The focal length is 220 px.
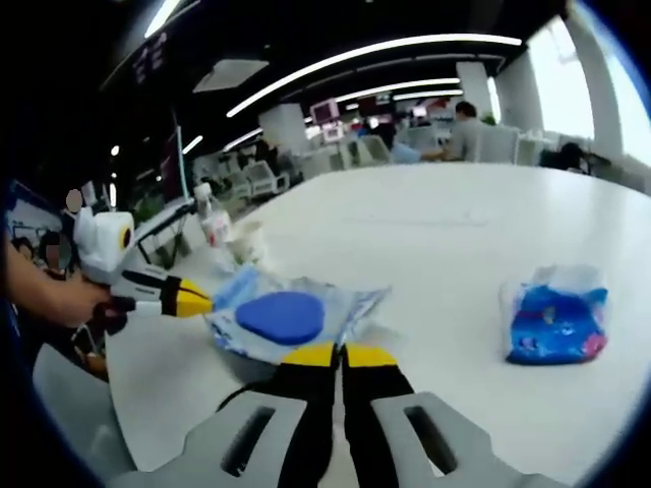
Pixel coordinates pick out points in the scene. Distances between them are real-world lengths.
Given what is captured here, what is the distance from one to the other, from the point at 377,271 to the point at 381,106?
3.29m

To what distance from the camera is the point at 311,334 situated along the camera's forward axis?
0.17m

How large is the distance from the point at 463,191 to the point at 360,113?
3.14 m

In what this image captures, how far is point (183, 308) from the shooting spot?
19.1cm

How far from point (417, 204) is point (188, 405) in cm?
53.6

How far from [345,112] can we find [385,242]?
18.329 feet

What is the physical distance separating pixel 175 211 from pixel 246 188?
10.310ft

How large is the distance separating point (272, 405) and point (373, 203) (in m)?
0.51

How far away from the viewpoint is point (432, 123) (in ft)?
14.74

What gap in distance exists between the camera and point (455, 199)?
1.426 feet

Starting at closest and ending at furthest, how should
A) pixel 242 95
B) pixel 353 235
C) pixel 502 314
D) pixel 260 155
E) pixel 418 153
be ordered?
1. pixel 502 314
2. pixel 353 235
3. pixel 418 153
4. pixel 260 155
5. pixel 242 95

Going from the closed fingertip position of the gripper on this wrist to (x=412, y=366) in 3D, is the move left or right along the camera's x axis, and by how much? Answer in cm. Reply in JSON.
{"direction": "right", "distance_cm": 5.6}

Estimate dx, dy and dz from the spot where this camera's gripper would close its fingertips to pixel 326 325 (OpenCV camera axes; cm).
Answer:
(-1.9, 1.1, 4.6)

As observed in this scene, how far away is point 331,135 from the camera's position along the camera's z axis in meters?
3.27

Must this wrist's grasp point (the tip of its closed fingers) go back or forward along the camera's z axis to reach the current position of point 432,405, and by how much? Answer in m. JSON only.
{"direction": "back", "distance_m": 0.076}

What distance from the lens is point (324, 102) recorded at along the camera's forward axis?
2879mm

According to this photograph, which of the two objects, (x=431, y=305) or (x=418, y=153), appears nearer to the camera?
(x=431, y=305)

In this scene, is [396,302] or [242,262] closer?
[396,302]

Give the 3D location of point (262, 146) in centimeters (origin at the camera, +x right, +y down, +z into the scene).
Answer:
(-116.4, -162.8, 308.4)

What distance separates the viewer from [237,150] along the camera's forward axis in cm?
518.9

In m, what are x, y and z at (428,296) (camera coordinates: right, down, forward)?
(0.106, 0.055, 0.223)

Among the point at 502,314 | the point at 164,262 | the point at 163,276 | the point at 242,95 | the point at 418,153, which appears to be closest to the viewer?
the point at 502,314

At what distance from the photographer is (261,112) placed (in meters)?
4.85

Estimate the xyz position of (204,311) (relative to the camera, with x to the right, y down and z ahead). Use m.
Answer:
(-0.153, 0.076, 0.212)

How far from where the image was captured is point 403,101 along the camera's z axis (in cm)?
443.4

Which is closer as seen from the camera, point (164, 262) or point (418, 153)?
point (164, 262)

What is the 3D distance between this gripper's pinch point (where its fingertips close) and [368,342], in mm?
79
